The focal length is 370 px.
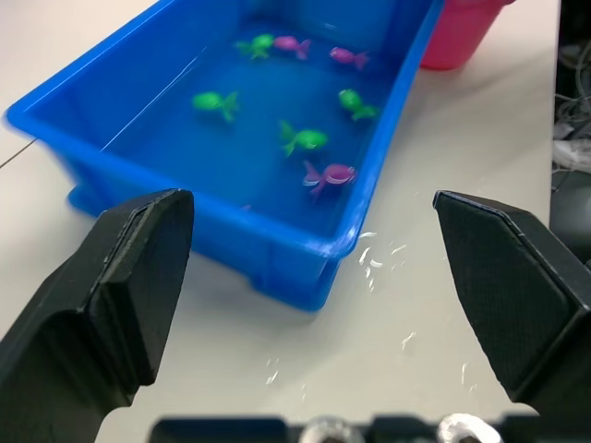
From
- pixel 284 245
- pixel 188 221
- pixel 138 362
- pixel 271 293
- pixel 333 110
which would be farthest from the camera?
pixel 333 110

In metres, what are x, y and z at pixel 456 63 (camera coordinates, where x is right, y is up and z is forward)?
(0.175, 0.168, 0.388)

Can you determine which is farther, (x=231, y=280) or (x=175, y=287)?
(x=231, y=280)

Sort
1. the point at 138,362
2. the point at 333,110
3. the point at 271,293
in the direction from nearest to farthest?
1. the point at 138,362
2. the point at 271,293
3. the point at 333,110

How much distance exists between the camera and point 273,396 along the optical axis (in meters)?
0.210

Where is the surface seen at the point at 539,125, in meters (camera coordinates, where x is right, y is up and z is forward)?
(0.263, 0.099, 0.383)

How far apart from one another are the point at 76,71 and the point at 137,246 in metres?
0.206

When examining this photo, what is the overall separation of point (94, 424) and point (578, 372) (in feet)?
0.266

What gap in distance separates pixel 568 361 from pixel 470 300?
0.025 m

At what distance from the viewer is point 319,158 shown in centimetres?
28.6

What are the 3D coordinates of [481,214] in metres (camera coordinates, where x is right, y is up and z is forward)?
(0.041, 0.001, 0.078)

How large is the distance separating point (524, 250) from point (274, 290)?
7.25 inches

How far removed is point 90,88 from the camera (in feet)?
0.740

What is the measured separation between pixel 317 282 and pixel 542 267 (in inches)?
6.34

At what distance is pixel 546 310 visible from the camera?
6.0 cm

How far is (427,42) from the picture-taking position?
0.881ft

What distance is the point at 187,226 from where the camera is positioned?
9.4 cm

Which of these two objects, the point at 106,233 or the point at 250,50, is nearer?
the point at 106,233

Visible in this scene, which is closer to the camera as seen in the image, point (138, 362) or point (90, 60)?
point (138, 362)

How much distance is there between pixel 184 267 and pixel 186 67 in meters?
0.264

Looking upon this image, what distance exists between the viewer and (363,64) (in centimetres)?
36.5

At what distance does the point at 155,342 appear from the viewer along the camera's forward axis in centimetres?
6.9

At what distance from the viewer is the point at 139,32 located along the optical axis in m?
0.247
